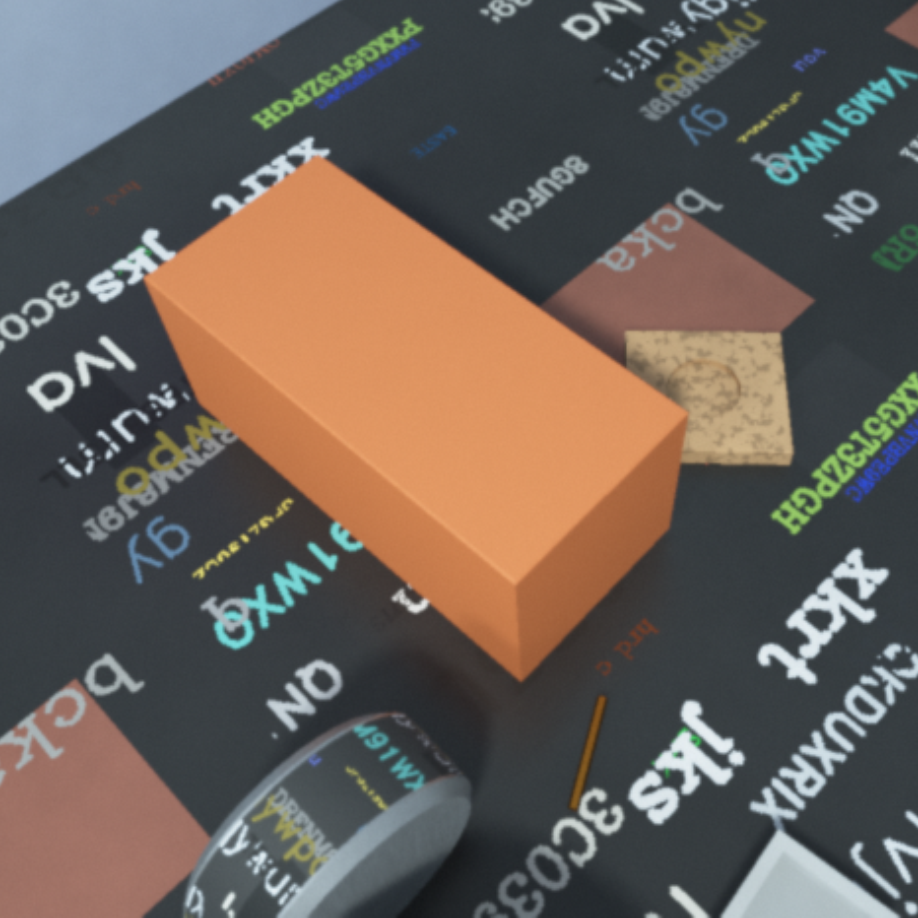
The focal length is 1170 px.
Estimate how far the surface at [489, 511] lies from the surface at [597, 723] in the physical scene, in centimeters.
9.4 cm.
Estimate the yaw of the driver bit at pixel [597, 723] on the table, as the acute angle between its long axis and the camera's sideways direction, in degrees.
72 degrees.
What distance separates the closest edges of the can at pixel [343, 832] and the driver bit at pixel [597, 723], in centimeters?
4.0 cm.
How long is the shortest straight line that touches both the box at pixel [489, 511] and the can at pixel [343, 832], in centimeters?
4.4 cm.
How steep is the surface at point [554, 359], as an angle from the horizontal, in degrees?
0 degrees.
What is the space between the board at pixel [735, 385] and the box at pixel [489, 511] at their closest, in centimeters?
1.3 cm.
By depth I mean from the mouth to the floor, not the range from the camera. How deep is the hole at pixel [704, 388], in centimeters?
0.4 cm.
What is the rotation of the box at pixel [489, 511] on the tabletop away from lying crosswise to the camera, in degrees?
44 degrees.
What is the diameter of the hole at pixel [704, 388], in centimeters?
3.0 cm.
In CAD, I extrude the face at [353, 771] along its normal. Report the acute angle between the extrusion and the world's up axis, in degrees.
22 degrees.
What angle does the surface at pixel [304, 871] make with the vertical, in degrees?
77 degrees.
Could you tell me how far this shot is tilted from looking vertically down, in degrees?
32 degrees.
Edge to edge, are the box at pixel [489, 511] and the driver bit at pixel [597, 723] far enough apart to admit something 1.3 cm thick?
Yep.
